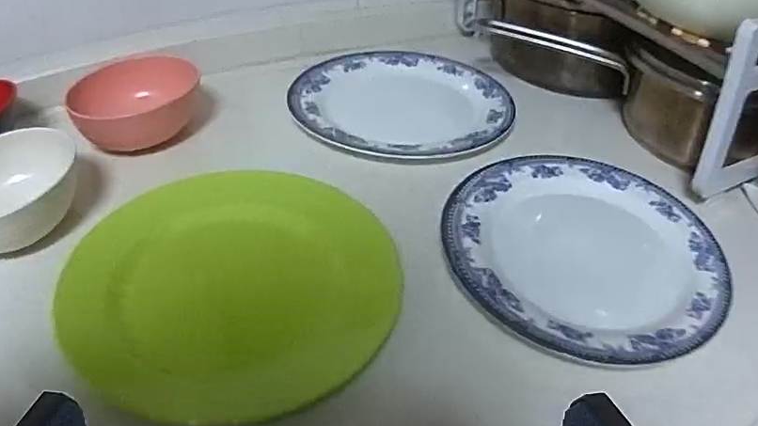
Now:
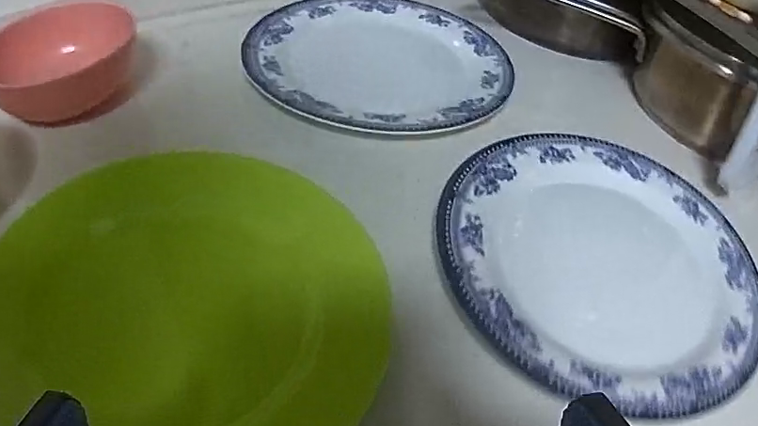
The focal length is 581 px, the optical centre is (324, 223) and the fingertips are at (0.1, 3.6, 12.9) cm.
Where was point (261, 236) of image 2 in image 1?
[300, 232]
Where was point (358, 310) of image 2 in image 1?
[374, 280]
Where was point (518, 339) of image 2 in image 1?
[504, 303]
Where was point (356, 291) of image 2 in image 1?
[373, 266]
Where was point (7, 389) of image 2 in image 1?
[95, 348]
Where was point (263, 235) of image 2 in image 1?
[302, 231]
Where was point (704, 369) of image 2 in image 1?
[669, 330]
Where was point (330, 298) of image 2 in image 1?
[353, 273]
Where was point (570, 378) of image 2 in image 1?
[546, 330]
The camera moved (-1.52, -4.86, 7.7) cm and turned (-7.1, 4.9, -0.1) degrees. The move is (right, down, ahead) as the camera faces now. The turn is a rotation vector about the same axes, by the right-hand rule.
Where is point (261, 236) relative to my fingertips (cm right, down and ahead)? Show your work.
Same point in image 1: (300, 232)
Lens distortion: small
With the camera's turn undone = (300, 232) rotated by (7.1, -4.9, 0.1) degrees = (250, 159)
Shift in y = 159 - 236 = -77 px
Pixels from centre = 159 - 223 = -64 px
Depth = (focal length · move down - pixels from centre · move ahead) / shift = (581 · (-4.86) - (-64) · 7.7) / (-77) = (-2823.66 - (-492.8)) / (-77) = -2330.86 / (-77) = 30.3 cm
Right of the camera = (x - centre x) · depth / focal length = (261 - 324) · 30.3 / 581 = -3.3 cm
Down from the camera = (y - centre y) · depth / focal length = (236 - 223) · 30.3 / 581 = 0.7 cm
Offset = (right, down, depth) - fingertips = (-3.3, 0.7, 30.3) - (0.1, 3.6, 12.9) = (-3.4, -2.9, 17.4) cm
Between the fingers? no
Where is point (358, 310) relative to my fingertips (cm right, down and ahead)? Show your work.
Same point in image 1: (374, 280)
Lens distortion: small
With the camera's turn undone = (374, 280) rotated by (7.1, -4.9, 0.1) degrees = (324, 208)
Shift in y = 208 - 310 = -102 px
Pixels from centre = 208 - 223 = -15 px
Depth = (focal length · move down - pixels from centre · move ahead) / shift = (581 · (-4.86) - (-15) · 7.7) / (-102) = (-2823.66 - (-115.5)) / (-102) = -2708.16 / (-102) = 26.6 cm
Right of the camera = (x - centre x) · depth / focal length = (358 - 324) · 26.6 / 581 = 1.6 cm
Down from the camera = (y - centre y) · depth / focal length = (310 - 223) · 26.6 / 581 = 4.0 cm
Offset = (right, down, depth) - fingertips = (1.6, 4.0, 26.6) - (0.1, 3.6, 12.9) = (1.5, 0.4, 13.7) cm
Between the fingers? no
